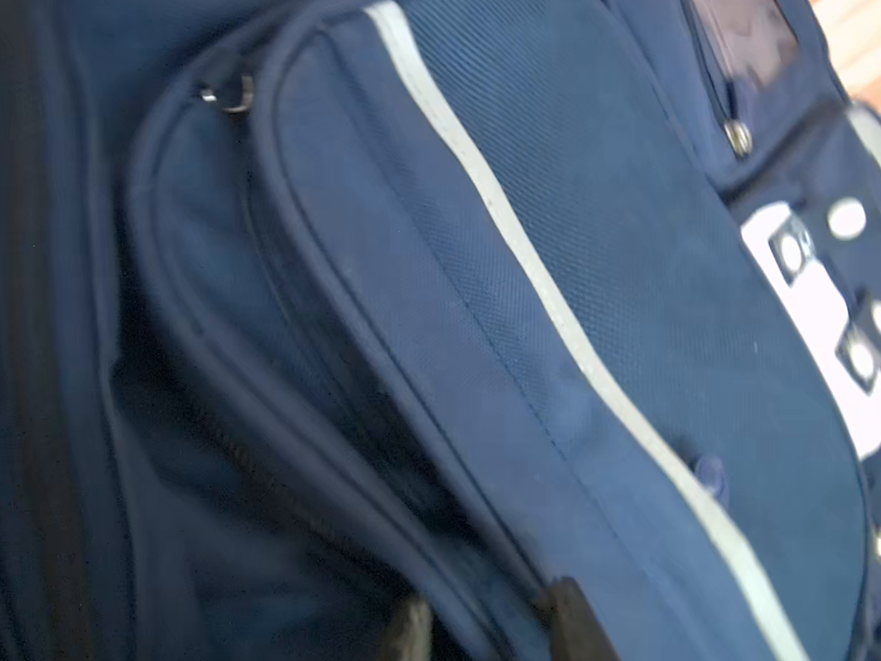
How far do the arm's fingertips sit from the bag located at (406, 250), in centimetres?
6.9 cm
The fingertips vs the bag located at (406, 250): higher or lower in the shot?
lower
